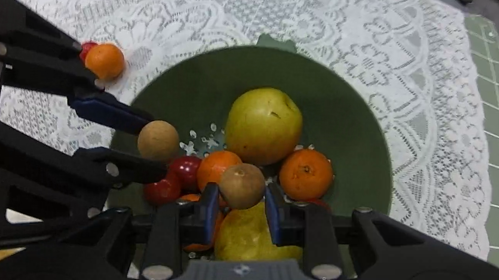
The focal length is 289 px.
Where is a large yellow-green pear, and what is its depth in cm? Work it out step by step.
Pixel: (264, 124)
Edges: (227, 116), (300, 136)
Size in the image = √((300 - 227)² + (136 - 116)²) = 76 px
Physical size ≈ 6.2 cm
Distance from the camera = focal length × physical size / size in the image = 289 × 6.2 / 76 = 23.6 cm
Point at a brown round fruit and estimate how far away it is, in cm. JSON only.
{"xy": [242, 185], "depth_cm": 14.3}
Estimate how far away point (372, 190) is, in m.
0.188
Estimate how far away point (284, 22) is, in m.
0.359
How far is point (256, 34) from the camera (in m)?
0.348
